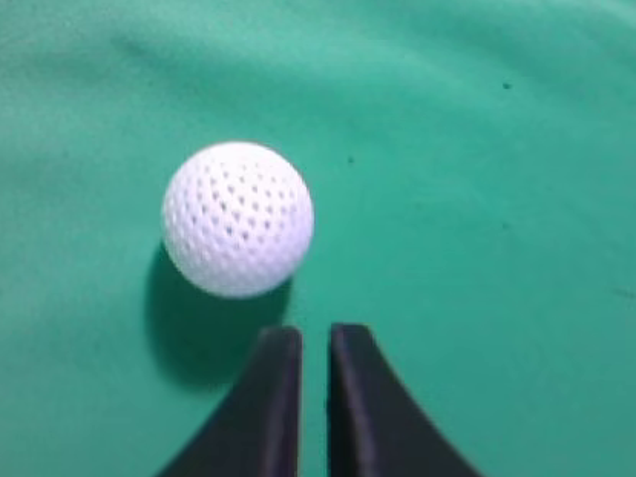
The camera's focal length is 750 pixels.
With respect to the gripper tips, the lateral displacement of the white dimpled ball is 2.0 cm left.
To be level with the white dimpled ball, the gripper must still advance 6.9 cm.
